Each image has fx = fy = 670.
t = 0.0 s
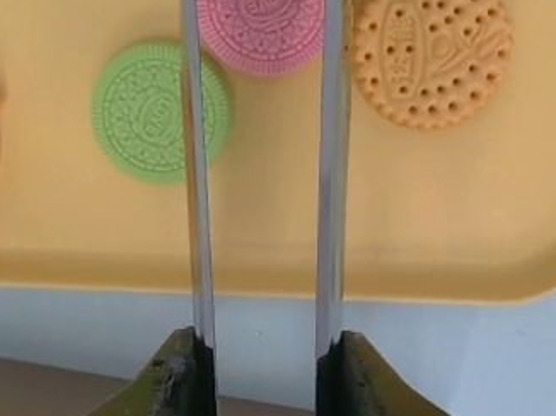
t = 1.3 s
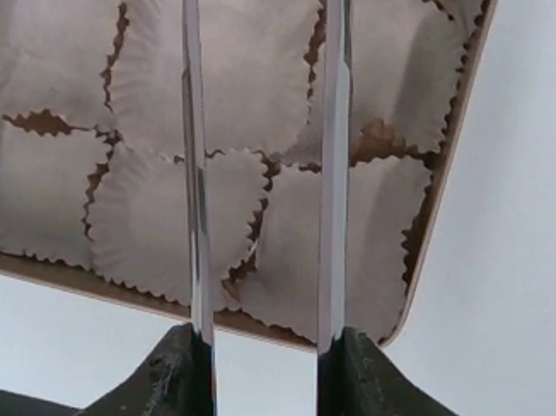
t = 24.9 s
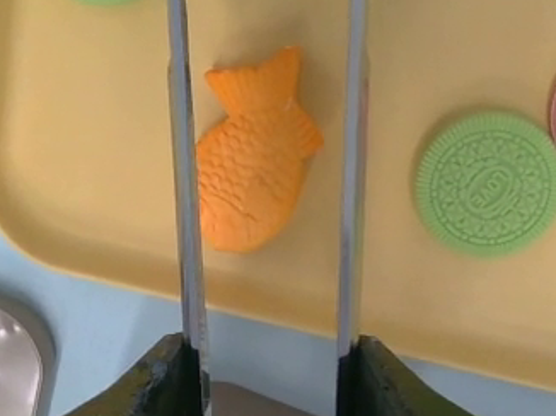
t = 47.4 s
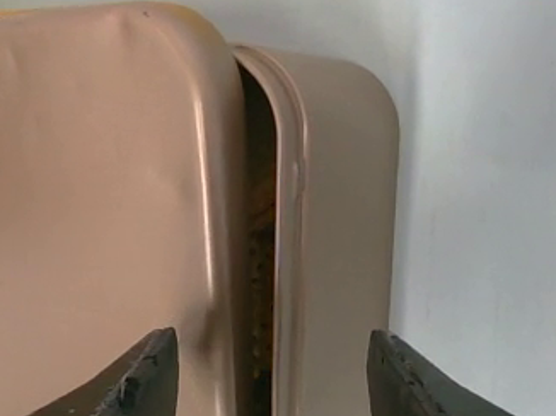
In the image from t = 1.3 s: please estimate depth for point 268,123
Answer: 26.2 centimeters.
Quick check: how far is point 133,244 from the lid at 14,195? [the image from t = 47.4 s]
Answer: 4.6 centimeters.
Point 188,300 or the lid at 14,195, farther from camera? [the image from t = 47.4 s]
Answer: The lid at 14,195.
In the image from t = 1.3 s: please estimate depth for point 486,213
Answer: 28.1 centimeters.
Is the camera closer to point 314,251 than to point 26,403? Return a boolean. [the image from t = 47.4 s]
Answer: True
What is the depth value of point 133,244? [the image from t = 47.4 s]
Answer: 15.8 centimeters.
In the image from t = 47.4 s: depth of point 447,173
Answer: 18.1 centimeters.
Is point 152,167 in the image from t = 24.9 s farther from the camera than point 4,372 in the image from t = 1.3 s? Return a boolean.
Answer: False
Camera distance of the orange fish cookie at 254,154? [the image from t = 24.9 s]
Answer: 19.9 centimeters.
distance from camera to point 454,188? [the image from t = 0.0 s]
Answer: 22.0 centimeters.
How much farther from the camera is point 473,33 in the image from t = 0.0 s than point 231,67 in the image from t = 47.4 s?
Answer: 5.1 centimeters.
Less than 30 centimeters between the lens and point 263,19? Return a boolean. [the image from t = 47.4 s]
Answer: True
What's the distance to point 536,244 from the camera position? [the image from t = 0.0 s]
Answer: 22.3 centimeters.
